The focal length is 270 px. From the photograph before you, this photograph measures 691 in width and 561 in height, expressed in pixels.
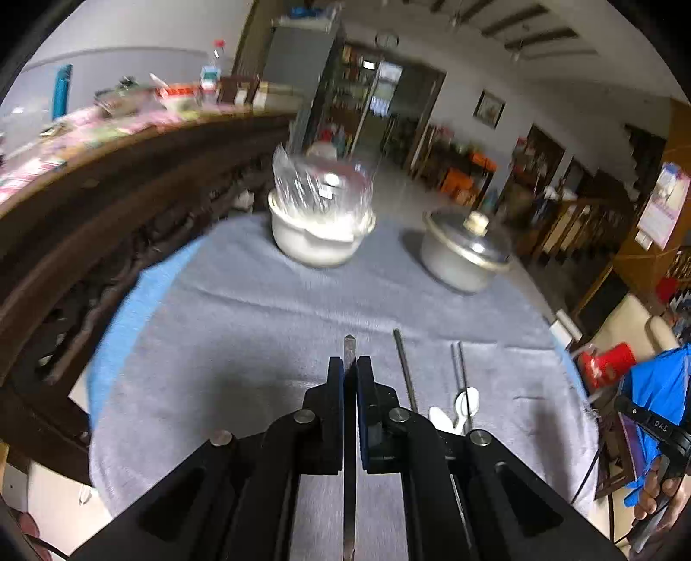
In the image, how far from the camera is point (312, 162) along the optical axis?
14.72 inches

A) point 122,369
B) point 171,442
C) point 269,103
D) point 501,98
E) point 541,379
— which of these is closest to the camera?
point 171,442

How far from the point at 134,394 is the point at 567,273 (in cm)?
344.1

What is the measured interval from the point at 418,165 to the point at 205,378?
4582mm

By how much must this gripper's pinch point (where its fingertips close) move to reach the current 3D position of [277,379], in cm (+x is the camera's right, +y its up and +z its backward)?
(-7.3, -5.5, -14.3)

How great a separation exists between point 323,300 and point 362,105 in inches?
178.03

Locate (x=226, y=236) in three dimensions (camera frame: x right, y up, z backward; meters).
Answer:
(-0.212, 0.107, -0.432)

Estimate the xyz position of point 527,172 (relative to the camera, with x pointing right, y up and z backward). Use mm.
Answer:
(3446, 2335, -3732)

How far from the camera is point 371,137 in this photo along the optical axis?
4099mm

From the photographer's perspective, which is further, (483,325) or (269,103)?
(269,103)

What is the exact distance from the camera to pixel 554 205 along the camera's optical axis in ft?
7.289

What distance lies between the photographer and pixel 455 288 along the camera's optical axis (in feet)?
1.682

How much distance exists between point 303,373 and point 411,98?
4.881 metres

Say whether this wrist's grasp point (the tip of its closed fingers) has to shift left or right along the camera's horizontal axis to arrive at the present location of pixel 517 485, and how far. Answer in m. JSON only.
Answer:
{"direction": "right", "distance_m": 0.046}

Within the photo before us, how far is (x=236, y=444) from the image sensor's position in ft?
0.224

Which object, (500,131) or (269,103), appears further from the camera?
(500,131)

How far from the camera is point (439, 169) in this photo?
375.2 cm

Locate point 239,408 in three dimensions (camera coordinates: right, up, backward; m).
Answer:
(-0.106, -0.112, -0.234)

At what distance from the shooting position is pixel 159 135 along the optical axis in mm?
219

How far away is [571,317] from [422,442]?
2577 mm

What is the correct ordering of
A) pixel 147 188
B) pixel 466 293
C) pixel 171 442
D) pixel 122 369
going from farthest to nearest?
1. pixel 466 293
2. pixel 147 188
3. pixel 122 369
4. pixel 171 442

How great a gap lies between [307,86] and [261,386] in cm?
281.0

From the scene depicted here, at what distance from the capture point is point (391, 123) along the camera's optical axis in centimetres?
388.8

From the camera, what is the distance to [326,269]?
0.444m

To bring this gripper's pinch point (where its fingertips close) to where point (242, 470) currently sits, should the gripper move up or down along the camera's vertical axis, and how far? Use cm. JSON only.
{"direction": "down", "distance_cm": 1.7}

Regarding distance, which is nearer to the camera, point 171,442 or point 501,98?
point 171,442

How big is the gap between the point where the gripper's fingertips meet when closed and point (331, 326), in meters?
0.225
